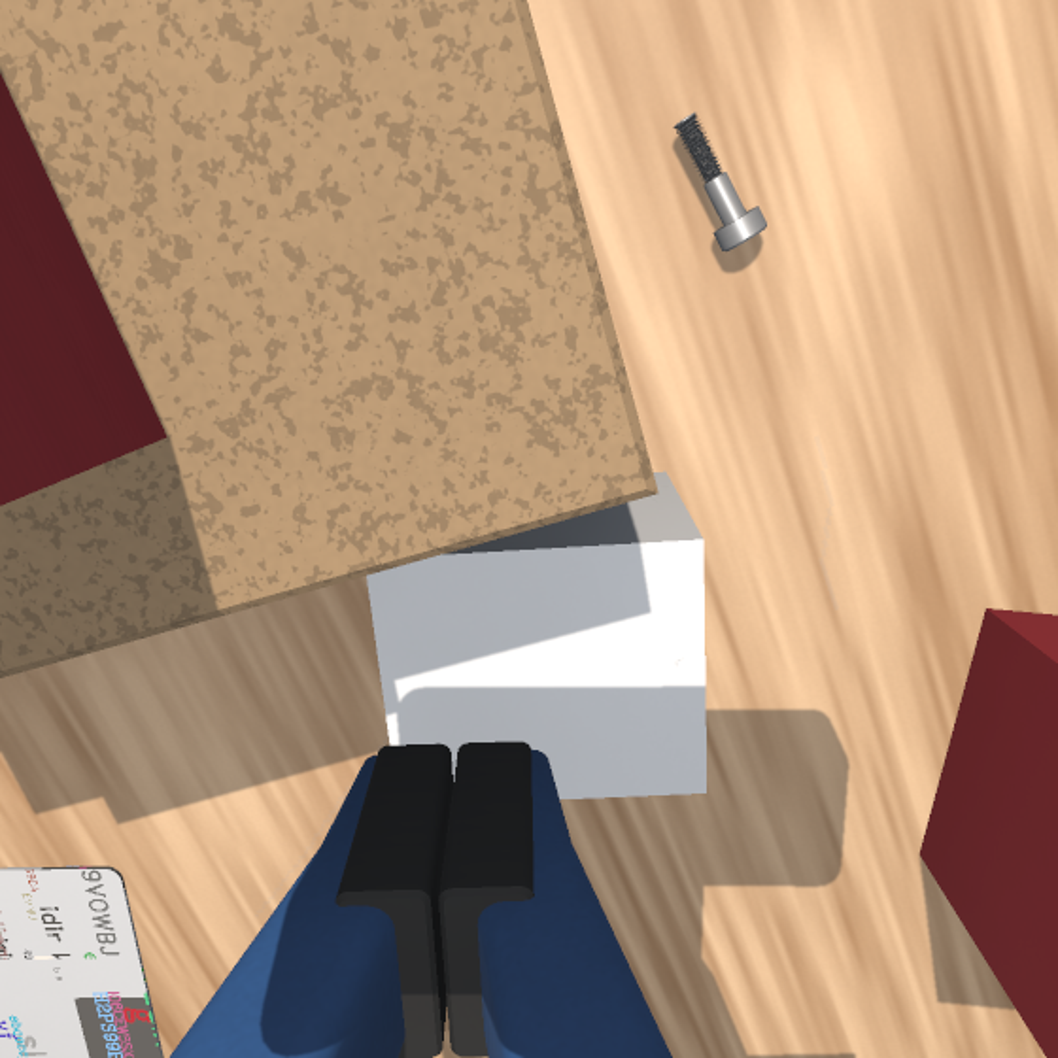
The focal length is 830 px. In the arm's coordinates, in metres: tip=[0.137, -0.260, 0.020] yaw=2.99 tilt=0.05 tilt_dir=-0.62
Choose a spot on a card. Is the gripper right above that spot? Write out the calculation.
Card: at (70, 968)
Spot straight below the gripper: (470, 753)
Gap right in the image: about -0.095 m
Gap up in the image: about -0.076 m
Image right, in the arm's axes = (cos(yaw), sin(yaw)) = (cos(2.99), sin(2.99)) = (-0.989, 0.151)
Image up, in the arm's axes = (-sin(yaw), cos(yaw)) = (-0.151, -0.989)
Move = gap right * image right + gap up * image up = -0.095 * (-0.989, 0.151) + (-0.076) * (-0.151, -0.989) = (0.105, 0.061) m
New position = tip + move = (0.137, -0.260) + (0.105, 0.061) = (0.242, -0.199) m
Distance to move = sqrt(0.105^2 + 0.061^2) = 0.121 m
Lined up (within 0.02 m)? 0.121 >= 0.02, so no
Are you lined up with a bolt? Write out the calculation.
Bolt: at (720, 189)
Spot straight below the gripper: (470, 753)
Gap right in the image: about 0.038 m
Gap up in the image: about 0.076 m
Image right, in the arm's axes = (cos(yaw), sin(yaw)) = (cos(2.99), sin(2.99)) = (-0.989, 0.151)
Image up, in the arm's axes = (-sin(yaw), cos(yaw)) = (-0.151, -0.989)
Move = gap right * image right + gap up * image up = 0.038 * (-0.989, 0.151) + 0.076 * (-0.151, -0.989) = (-0.049, -0.069) m
New position = tip + move = (0.137, -0.260) + (-0.049, -0.069) = (0.088, -0.329) m
Distance to move = sqrt((-0.049)^2 + (-0.069)^2) = 0.085 m
Lined up (within 0.02 m)? 0.085 >= 0.02, so no
